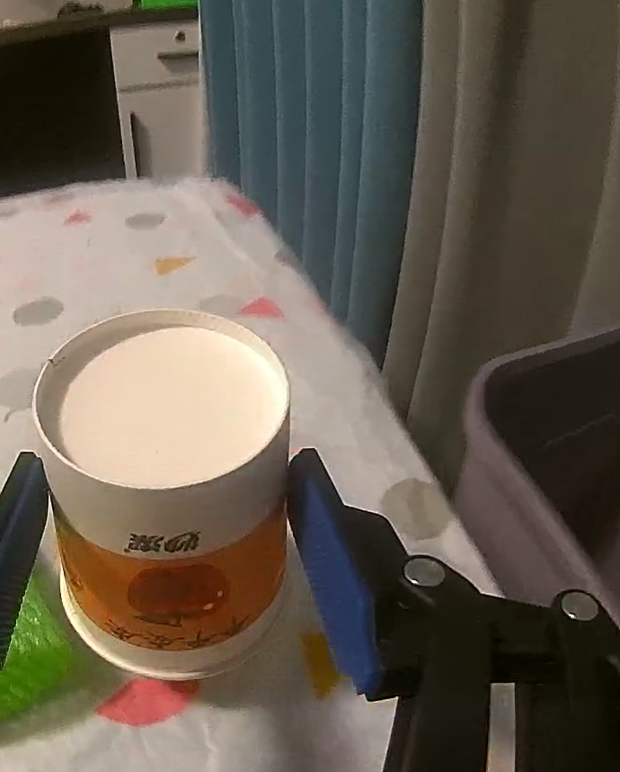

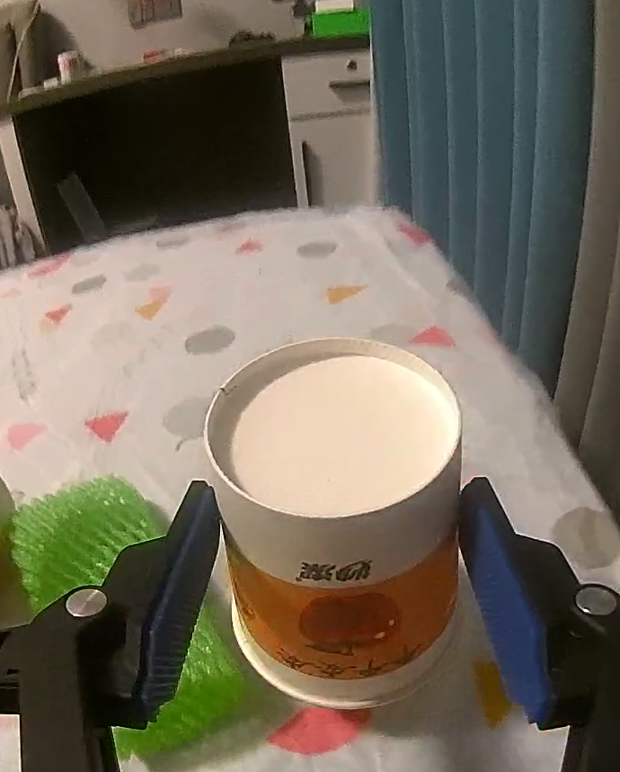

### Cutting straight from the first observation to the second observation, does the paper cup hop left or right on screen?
right

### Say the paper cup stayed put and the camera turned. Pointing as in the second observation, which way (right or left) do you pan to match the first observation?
right

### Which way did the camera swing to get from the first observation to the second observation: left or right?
left

